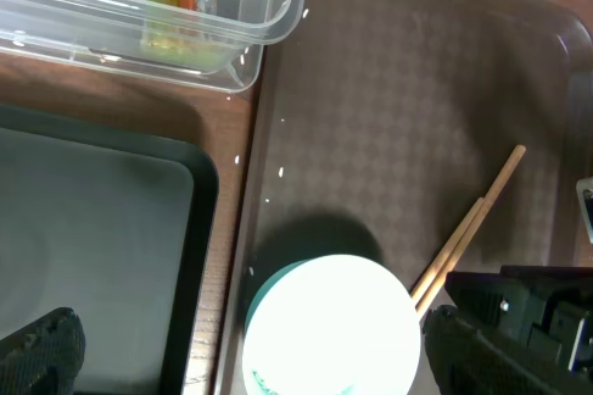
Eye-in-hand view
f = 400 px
> Side offset from my fingertips to the matte black tray at pixel (17, 212), in millimetres?
left 143
> What's the depth to the matte black tray at pixel (17, 212), in millimetres? Leave out the unit.
241
